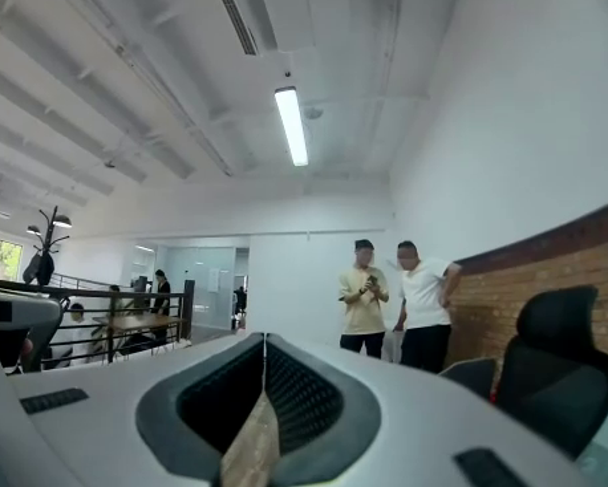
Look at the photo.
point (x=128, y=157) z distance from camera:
9 ft
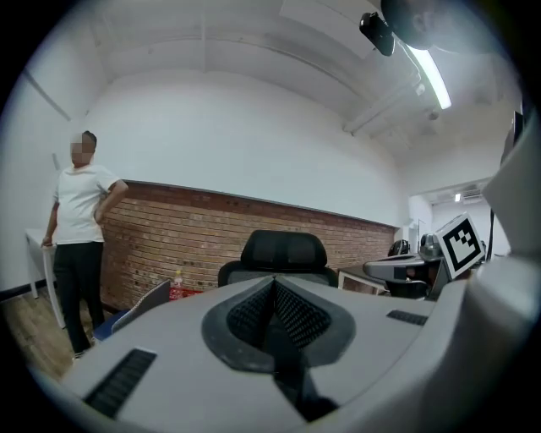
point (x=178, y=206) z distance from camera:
3 ft
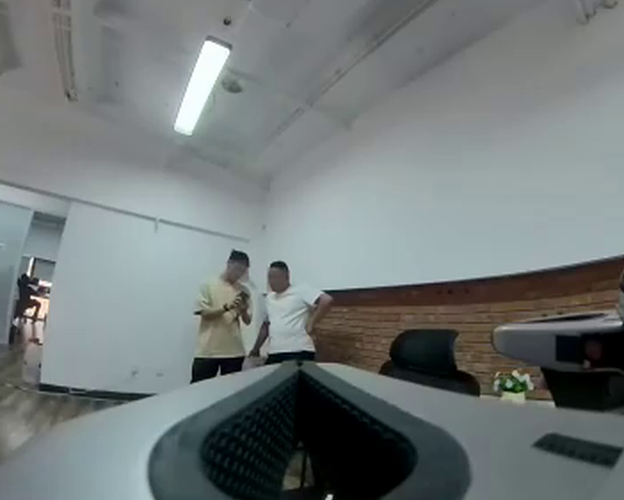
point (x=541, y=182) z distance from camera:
4 ft
